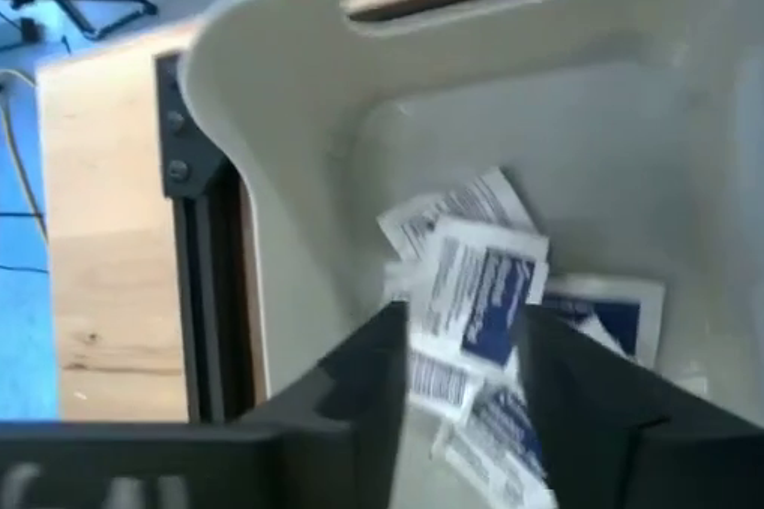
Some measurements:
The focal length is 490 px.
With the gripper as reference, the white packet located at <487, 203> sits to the right.
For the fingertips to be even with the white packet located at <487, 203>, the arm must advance 75 millimeters.
